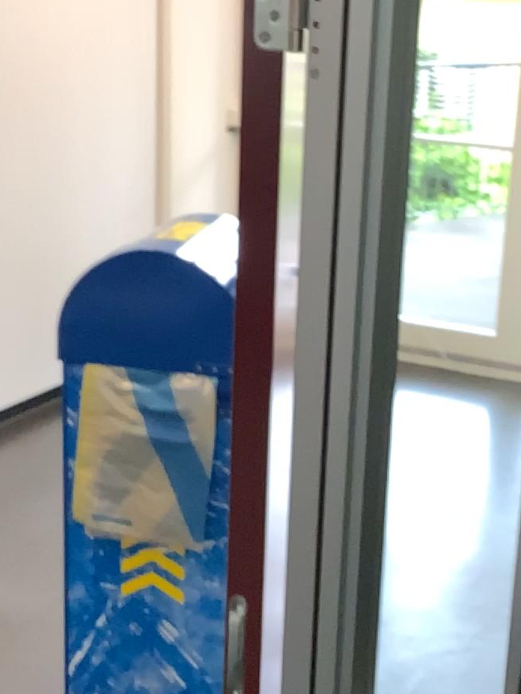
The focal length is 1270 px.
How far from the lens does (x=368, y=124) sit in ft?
4.45

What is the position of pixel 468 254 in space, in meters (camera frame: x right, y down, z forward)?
(0.42, -0.19, 2.53)

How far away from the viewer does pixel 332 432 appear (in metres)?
1.50

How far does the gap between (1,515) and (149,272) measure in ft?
5.17

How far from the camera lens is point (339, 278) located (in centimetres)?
142

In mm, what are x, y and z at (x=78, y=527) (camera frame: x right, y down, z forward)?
(-351, 348, 2494)

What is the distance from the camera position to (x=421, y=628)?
3.02 metres

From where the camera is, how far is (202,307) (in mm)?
2344

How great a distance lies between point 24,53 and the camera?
4.24 m

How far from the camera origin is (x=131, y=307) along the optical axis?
2356 mm

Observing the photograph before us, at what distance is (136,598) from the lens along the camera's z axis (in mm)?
2496

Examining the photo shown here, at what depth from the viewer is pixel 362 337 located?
144 centimetres

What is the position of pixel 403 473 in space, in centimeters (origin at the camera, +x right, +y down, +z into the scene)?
(34, 30, 298)
